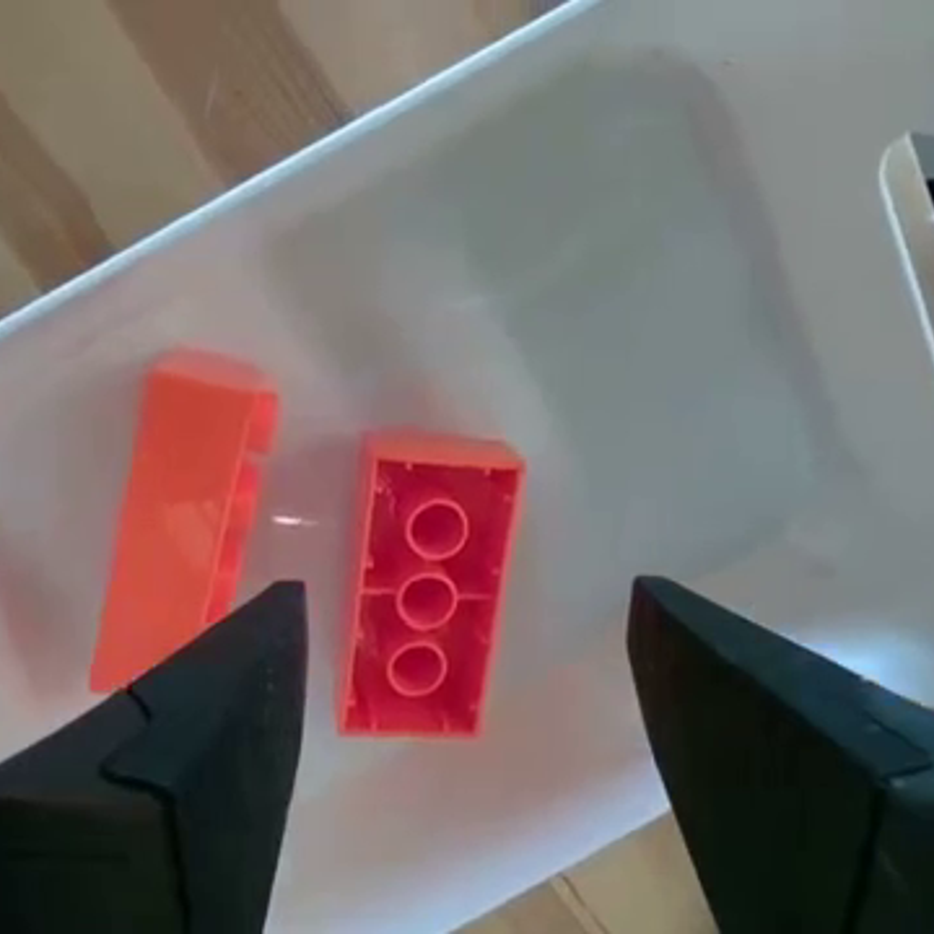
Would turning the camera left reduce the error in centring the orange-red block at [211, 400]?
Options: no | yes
yes
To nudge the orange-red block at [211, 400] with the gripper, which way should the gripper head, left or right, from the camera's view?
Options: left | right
left
